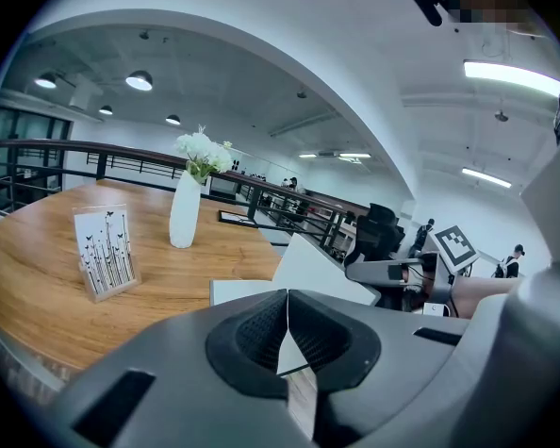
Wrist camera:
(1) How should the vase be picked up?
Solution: Grip it gently around its body and keep it upright so it doesn't tip over.
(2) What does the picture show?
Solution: A dark gripper works at a wooden table holding a white vase of flowers and a small framed picture, in a large room with railings and ceiling lights.
(3) Determine whether the page located at 239,291 or the spot at pixel 248,152 is closer to the camera.
Solution: Of the page located at 239,291 and the spot at pixel 248,152, the camera is closer to the page located at 239,291.
(4) Roughly how far is the page located at 239,291 from the spot at pixel 248,152 in the actual scene?
Solution: From the page located at 239,291 to the spot at pixel 248,152 it is 19.5 feet.
(5) How far away from the viewer does the spot at pixel 256,107 sit?
Solution: The spot at pixel 256,107 has a depth from the camera of 12.7 feet.
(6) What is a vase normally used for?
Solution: Holding and displaying flowers.
